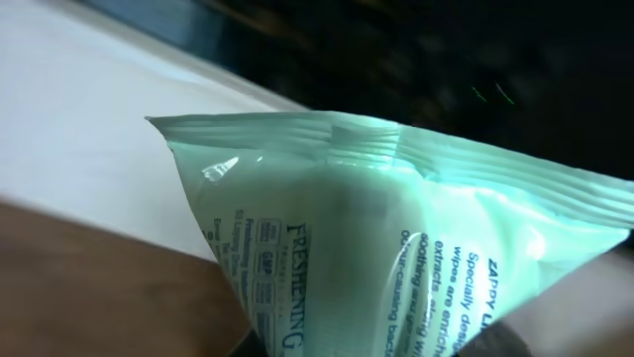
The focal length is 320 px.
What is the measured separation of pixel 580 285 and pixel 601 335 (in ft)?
0.54

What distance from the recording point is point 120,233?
0.62 metres

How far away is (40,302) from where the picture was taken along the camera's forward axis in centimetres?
47.9

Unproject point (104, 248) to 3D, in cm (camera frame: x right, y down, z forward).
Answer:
(-39.4, 12.7, 58.5)

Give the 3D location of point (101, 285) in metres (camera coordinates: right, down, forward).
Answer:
(-0.368, 0.179, 0.537)

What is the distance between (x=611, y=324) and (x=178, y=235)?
1.08 m

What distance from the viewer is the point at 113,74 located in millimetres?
452

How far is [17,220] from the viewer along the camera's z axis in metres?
0.55

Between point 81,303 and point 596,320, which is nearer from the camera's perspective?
point 81,303

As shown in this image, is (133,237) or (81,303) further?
(133,237)

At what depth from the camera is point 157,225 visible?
61.6 cm

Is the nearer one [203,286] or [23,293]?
[23,293]

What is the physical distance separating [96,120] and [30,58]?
0.11 meters

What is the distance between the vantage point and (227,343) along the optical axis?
0.56 metres

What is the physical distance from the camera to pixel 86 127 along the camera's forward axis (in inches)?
19.42

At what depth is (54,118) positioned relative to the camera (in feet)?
1.58

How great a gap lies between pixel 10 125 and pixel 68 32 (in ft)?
0.63
